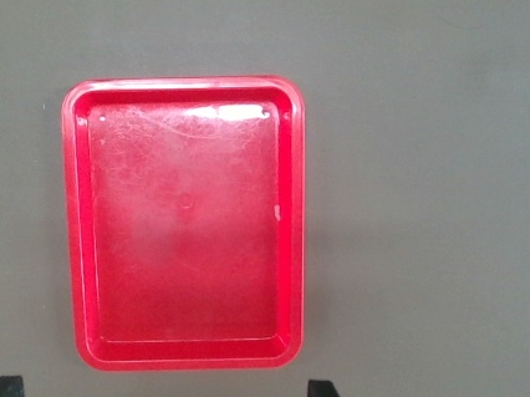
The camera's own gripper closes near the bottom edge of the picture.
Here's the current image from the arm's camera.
### Would a 880 millimetres advance of the TCP along its approach vector fall short of the shallow glossy red plastic tray located at (183, 168)? True or false?
False.

### In the image, to point at the shallow glossy red plastic tray located at (183, 168), up or down for the end effector? Answer in a sentence.
For the fingers to point right at the shallow glossy red plastic tray located at (183, 168), the wrist-cam view says move up.

